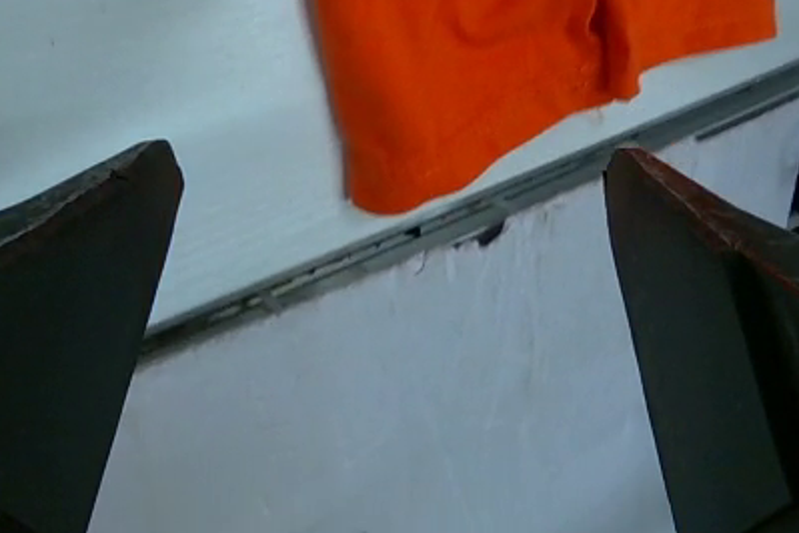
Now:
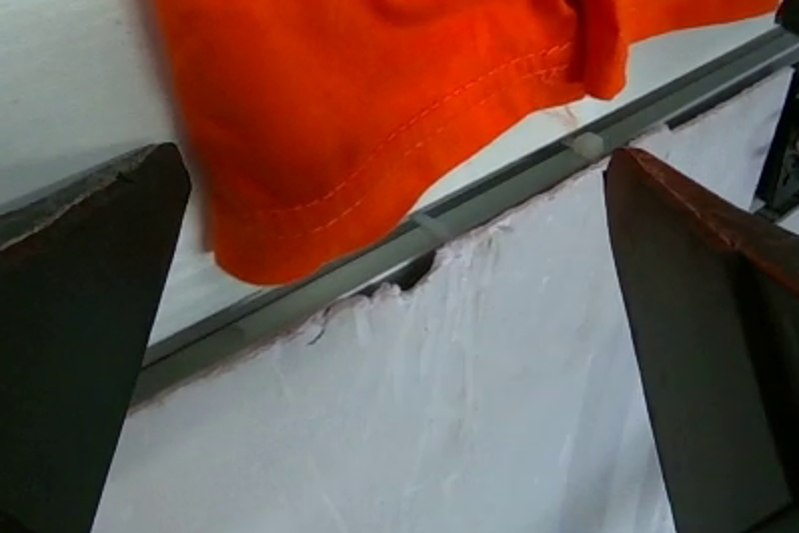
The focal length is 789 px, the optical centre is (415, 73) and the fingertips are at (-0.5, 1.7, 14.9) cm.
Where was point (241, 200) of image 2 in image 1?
[370, 156]
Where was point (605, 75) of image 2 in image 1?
[623, 84]
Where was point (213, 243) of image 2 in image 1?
[350, 188]
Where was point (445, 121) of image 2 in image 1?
[506, 114]
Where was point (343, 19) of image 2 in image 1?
[435, 42]
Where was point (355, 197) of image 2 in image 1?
[444, 160]
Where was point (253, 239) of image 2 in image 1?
[377, 183]
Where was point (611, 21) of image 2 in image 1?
[624, 45]
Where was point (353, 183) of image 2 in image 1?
[443, 151]
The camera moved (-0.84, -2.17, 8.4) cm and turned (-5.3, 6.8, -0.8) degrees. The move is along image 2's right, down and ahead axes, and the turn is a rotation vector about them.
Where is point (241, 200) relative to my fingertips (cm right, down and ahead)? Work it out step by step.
Same point in image 1: (370, 156)
Lens distortion: small
Without the rotation = (370, 156) rotated by (5.3, -6.8, 0.8) degrees = (275, 82)
Parallax in y = 82 - 200 = -118 px
Pixels from centre = 82 - 73 = 9 px
Depth = (focal length * move down - pixels from centre * move ahead) / parallax = (789 * (-2.17) - 9 * 8.4) / (-118) = (-1712.13 - 75.6) / (-118) = -1787.73 / (-118) = 15.2 cm
Right of the camera = (x - centre x) * depth / focal length = (241 - 415) * 15.2 / 789 = -3.4 cm
Down from the camera = (y - centre y) * depth / focal length = (200 - 73) * 15.2 / 789 = 2.4 cm
From the fingertips = (right, down, depth) - fingertips = (-3.4, 2.4, 15.2) - (-0.5, 1.7, 14.9) = (-2.9, 0.7, 0.3) cm
Would closing now pinch that exact spot? maybe
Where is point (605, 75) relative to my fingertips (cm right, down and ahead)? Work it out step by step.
Same point in image 1: (623, 84)
Lens distortion: small
Without the rotation = (623, 84) rotated by (5.3, -6.8, 0.8) degrees = (526, 14)
Parallax in x = 526 - 605 = -79 px
Pixels from centre = 526 - 415 = 111 px
Depth = (focal length * move right - pixels from centre * move ahead) / parallax = (789 * (-0.84) - 111 * 8.4) / (-79) = (-662.76 - 932.4) / (-79) = -1595.16 / (-79) = 20.2 cm
Right of the camera = (x - centre x) * depth / focal length = (605 - 415) * 20.2 / 789 = 4.9 cm
Down from the camera = (y - centre y) * depth / focal length = (75 - 73) * 20.2 / 789 = 0.1 cm
From the fingertips = (right, down, depth) - fingertips = (4.9, 0.1, 20.2) - (-0.5, 1.7, 14.9) = (5.4, -1.6, 5.3) cm
Would closing now pinch that exact spot? no
